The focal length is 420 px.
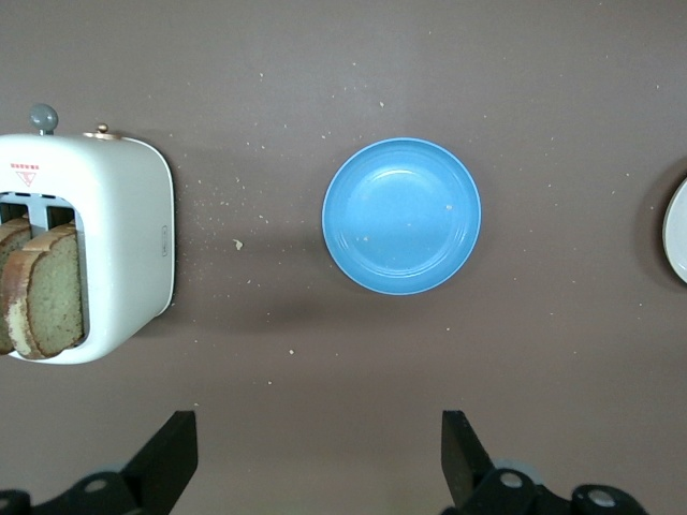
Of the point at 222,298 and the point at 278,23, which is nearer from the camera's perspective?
the point at 278,23

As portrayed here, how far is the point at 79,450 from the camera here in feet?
2.030

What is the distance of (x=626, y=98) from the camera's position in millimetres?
513

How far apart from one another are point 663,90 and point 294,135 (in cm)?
46.1

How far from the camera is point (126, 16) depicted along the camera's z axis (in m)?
0.476

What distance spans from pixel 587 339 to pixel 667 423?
20.1cm

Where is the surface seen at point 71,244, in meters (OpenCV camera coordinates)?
(-0.250, -0.016, 0.374)

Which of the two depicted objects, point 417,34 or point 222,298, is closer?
point 417,34

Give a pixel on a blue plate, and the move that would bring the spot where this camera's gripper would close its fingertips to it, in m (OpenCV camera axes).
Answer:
[403, 216], offset (0.082, -0.122, 0.373)

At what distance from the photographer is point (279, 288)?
564 mm

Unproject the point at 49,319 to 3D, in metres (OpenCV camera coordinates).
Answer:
(-0.255, 0.049, 0.353)

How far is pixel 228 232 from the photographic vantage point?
54.3cm

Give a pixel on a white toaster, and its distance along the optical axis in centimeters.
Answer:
[119, 216], 39.7 centimeters

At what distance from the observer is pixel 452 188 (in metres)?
0.525

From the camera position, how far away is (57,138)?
37.1 centimetres

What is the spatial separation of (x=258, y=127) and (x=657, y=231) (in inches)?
21.47

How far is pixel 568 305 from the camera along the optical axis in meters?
0.581

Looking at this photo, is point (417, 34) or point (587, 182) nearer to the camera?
point (417, 34)

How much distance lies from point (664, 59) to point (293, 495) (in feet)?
2.580
